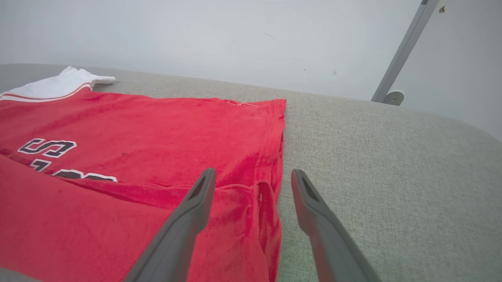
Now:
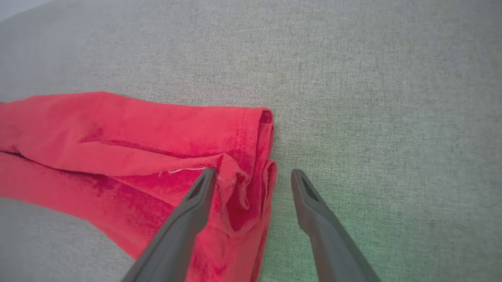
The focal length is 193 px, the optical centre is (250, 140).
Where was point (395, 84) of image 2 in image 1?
[396, 265]
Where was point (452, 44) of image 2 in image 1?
[437, 228]
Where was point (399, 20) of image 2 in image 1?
[391, 194]
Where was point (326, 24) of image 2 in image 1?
[330, 184]
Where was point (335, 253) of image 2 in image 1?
on the gripper
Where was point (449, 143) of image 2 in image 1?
out of view
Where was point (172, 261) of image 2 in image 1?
on the gripper
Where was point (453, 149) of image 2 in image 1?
out of view
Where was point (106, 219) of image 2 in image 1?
out of view
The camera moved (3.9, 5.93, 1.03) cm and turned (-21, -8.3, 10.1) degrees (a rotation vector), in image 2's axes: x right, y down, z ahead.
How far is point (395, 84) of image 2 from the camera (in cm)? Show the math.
In image 1: (396, 265)
Lens distortion: too large to triangulate
Depth ≈ 13.3 cm
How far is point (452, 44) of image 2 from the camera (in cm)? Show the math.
In image 1: (437, 228)
Lens distortion: too large to triangulate
Depth ≈ 13.4 cm
